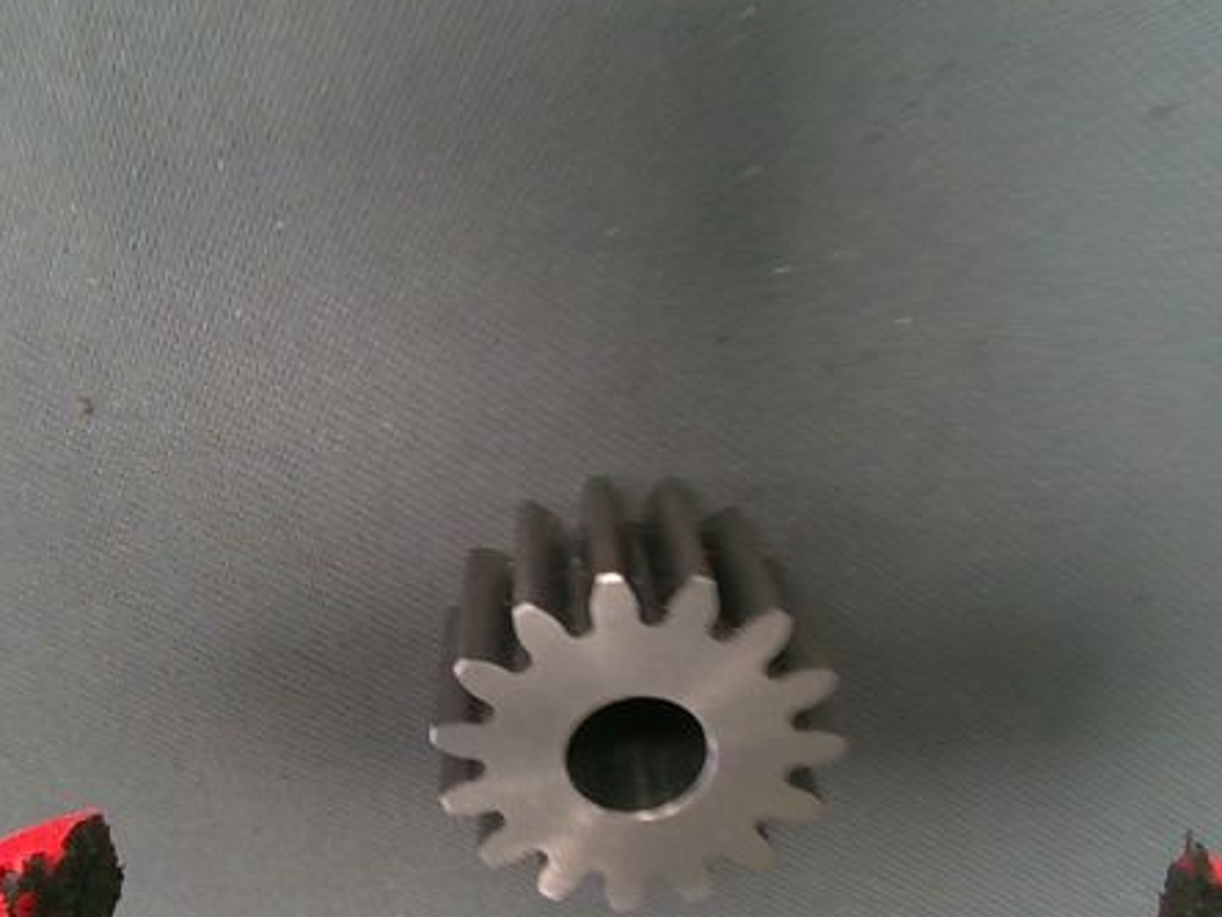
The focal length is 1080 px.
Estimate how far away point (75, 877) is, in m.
0.089
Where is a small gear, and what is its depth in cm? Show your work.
Location: (626, 736)
Opposite edges: (602, 484), (658, 876)
Span in the image = √((658 - 602)² + (876 - 484)²) = 396 px
Physical span ≈ 4.5 cm
Depth = focal length · physical span / span in the image = 1080 · 4.5 / 396 = 12.3 cm
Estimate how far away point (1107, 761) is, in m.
0.147
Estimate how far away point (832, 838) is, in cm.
15.4
